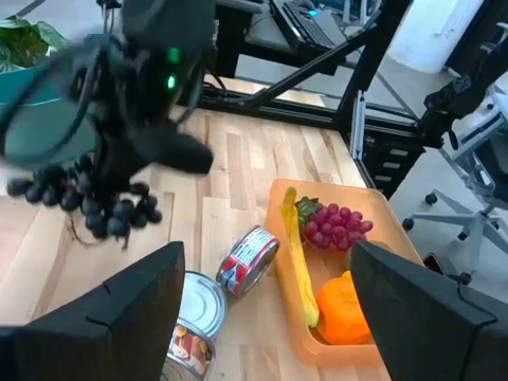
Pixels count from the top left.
distance camera to the grapes at (93,201) ... 0.34 m
hand lateral shift for the grapes at (93,201) ... left by 0.15 m
